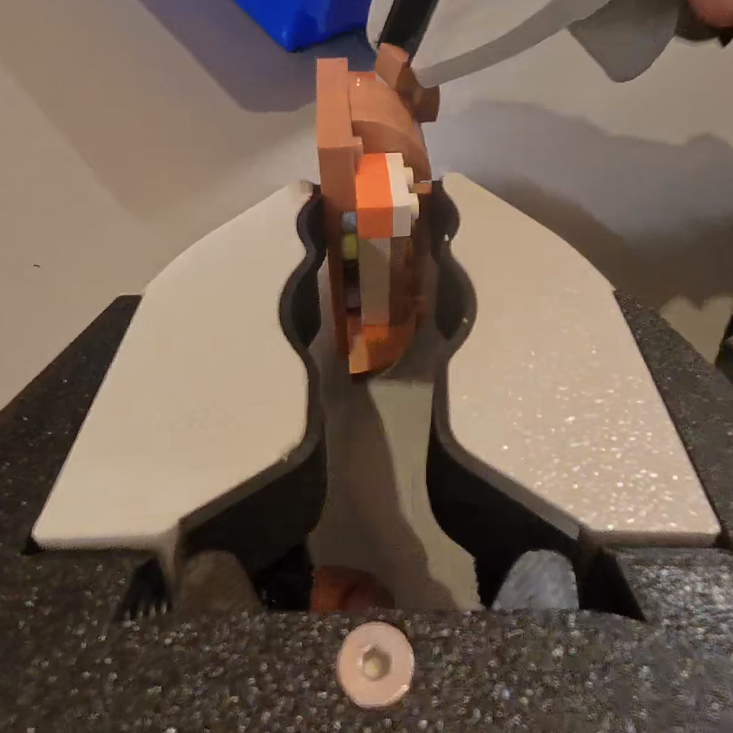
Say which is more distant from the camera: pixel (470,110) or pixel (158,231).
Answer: Pixel (470,110).
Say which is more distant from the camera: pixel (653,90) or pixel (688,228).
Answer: Pixel (653,90).
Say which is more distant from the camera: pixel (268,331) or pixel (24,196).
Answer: Pixel (24,196).
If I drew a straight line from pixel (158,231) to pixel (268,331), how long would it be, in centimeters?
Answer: Approx. 11 centimetres.
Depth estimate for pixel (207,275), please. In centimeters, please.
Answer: Approx. 10 centimetres.
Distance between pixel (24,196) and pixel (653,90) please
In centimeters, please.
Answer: Approx. 29 centimetres.
